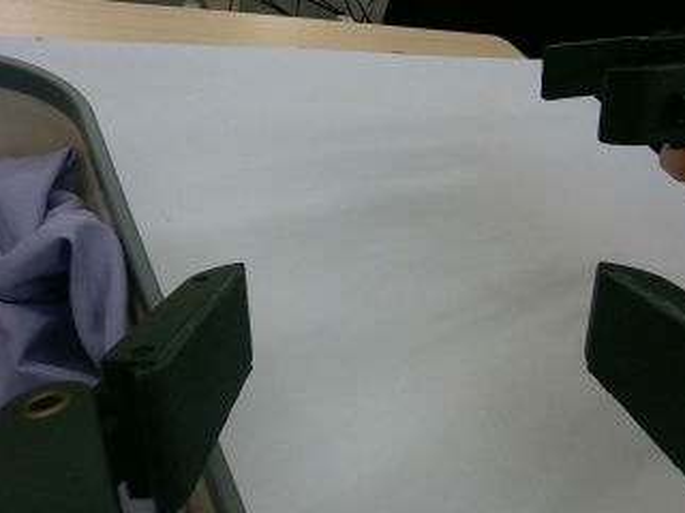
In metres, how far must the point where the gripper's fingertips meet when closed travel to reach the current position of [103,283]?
0.093

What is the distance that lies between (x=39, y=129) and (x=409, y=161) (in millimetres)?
255

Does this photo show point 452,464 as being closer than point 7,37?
Yes

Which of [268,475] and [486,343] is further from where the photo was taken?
[486,343]

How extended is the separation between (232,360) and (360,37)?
1.710 feet

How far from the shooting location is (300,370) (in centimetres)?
23.5

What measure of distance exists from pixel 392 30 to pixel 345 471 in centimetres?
52.5

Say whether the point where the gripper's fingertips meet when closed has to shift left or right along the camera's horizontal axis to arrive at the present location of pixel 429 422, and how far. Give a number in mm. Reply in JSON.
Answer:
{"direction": "right", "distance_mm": 25}

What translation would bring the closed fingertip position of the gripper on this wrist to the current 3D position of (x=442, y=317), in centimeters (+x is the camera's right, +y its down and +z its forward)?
(4.2, 3.0, 17.1)

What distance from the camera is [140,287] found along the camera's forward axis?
0.457ft

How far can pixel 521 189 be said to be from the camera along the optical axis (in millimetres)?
403

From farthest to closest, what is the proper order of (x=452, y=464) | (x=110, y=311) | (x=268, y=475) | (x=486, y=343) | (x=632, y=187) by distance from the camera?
1. (x=632, y=187)
2. (x=486, y=343)
3. (x=452, y=464)
4. (x=268, y=475)
5. (x=110, y=311)

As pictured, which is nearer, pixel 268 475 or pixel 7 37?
pixel 268 475

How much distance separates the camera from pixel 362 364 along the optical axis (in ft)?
0.811

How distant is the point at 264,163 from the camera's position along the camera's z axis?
322mm

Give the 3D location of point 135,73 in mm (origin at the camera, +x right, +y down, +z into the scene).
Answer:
(-145, -129, 341)

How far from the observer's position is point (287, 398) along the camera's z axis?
0.224 metres

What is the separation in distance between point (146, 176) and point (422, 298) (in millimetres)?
181

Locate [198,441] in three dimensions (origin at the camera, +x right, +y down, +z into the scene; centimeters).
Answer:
(-2.1, 2.7, 7.0)

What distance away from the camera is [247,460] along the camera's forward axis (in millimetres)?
203

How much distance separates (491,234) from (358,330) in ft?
0.497

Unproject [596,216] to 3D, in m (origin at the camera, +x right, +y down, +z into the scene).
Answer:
(0.237, -0.037, 0.413)

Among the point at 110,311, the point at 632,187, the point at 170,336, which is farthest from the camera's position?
the point at 632,187

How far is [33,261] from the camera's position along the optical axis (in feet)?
0.462

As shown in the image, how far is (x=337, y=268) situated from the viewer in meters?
0.284

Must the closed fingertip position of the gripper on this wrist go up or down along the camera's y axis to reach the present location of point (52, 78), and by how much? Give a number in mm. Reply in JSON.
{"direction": "up", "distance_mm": 74}

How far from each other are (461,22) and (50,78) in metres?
1.311
